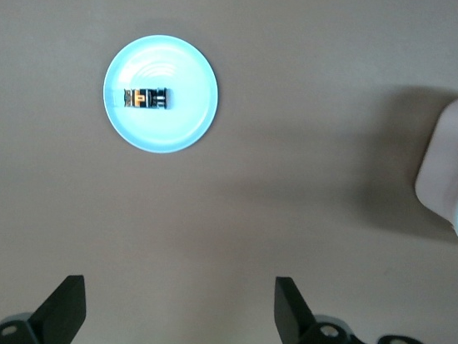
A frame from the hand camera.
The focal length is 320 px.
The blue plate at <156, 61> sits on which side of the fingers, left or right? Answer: That's left.
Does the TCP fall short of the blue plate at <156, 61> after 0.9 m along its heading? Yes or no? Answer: No.
